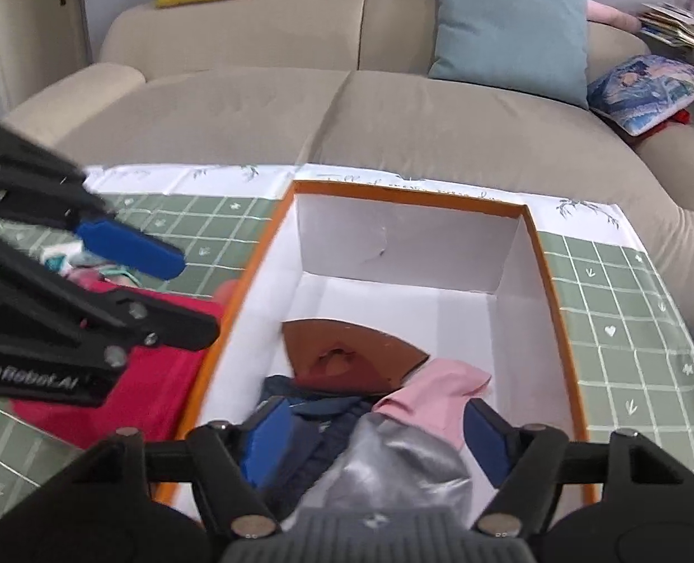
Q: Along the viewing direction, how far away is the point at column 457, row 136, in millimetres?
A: 703 mm
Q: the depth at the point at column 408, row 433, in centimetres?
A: 27.1 cm
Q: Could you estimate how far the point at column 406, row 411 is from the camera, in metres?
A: 0.288 m
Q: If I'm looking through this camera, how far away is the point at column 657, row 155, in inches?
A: 29.1 in
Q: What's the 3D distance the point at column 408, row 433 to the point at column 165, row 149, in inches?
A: 26.5 in
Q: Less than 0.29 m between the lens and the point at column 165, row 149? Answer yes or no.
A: no
